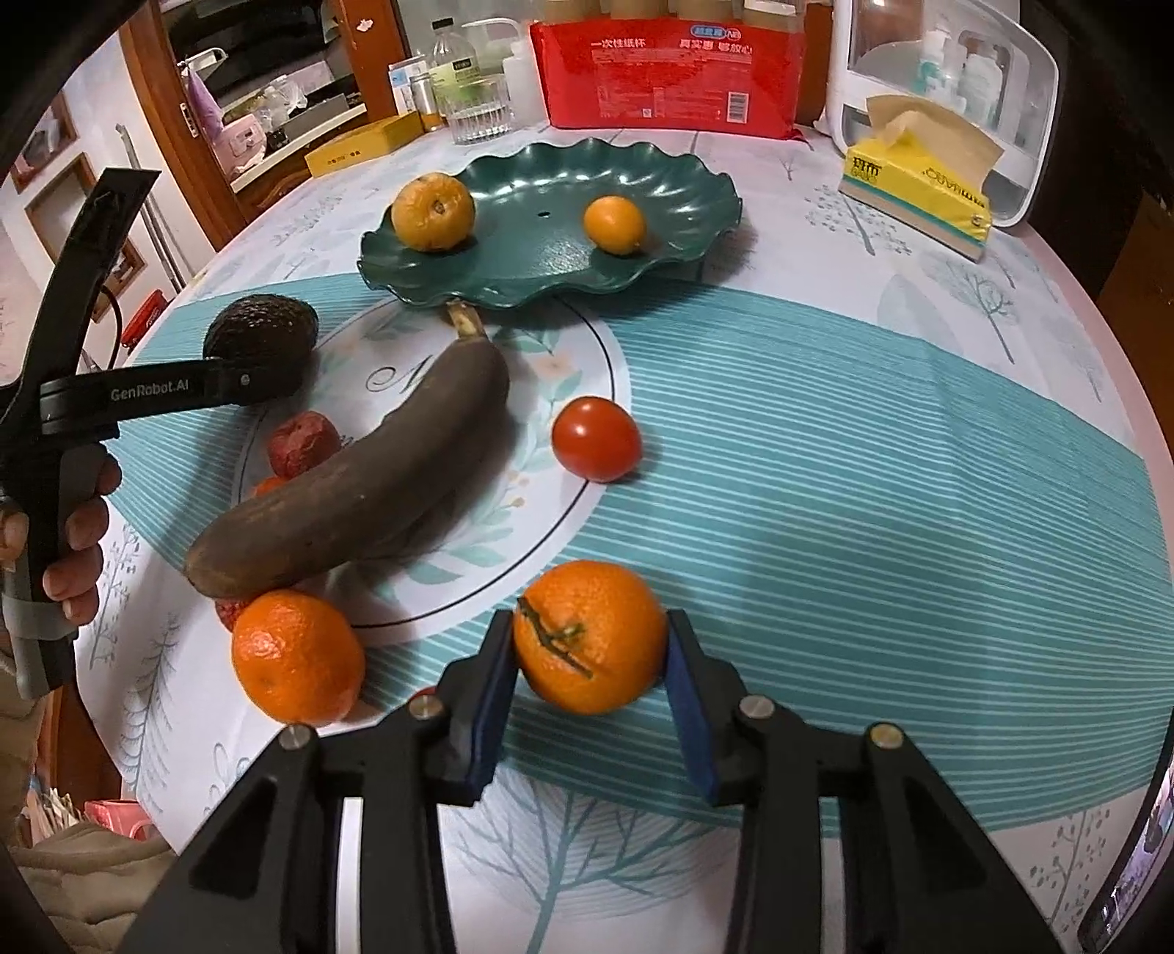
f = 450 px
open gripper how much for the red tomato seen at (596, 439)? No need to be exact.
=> Maybe 3 centimeters.
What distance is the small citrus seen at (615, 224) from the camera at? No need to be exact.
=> Its depth is about 20 centimeters.
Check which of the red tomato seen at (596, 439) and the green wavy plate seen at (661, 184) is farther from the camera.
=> The green wavy plate is more distant.
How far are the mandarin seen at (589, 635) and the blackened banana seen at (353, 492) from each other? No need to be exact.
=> Roughly 8 centimeters in a straight line.
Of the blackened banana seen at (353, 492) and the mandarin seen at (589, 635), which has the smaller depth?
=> It's the mandarin.
